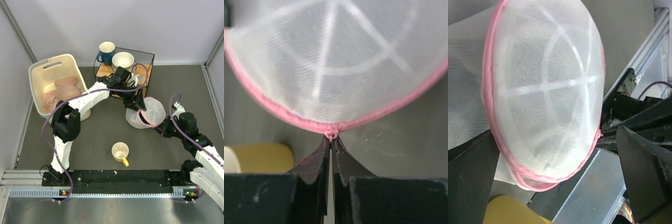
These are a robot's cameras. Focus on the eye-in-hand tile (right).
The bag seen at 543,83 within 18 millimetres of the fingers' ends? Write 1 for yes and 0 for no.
0

